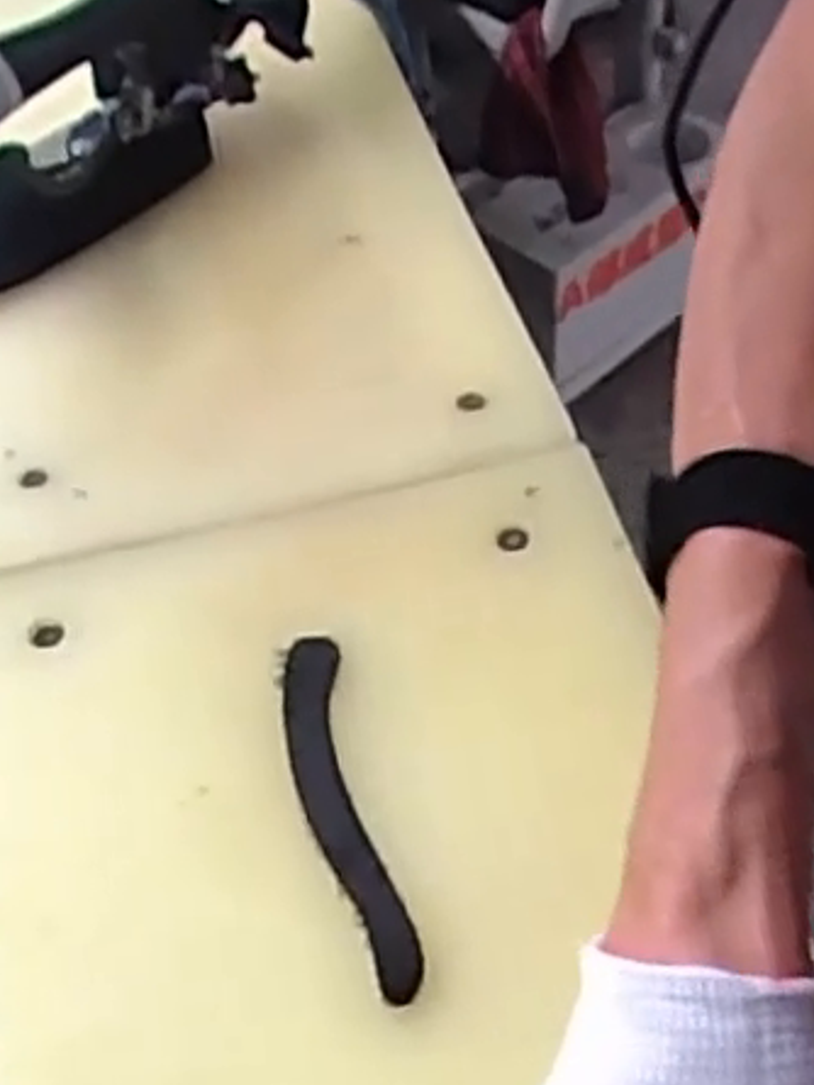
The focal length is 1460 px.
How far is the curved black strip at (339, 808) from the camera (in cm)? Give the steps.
Edges: (296, 641), (397, 1008)
True span ≈ 12.6 cm
Apparent span = √((397 - 296)² + (1008 - 641)²) = 381 px
Distance = focal length · true span / apparent span = 1460 · 12.6 / 381 = 48.3 cm
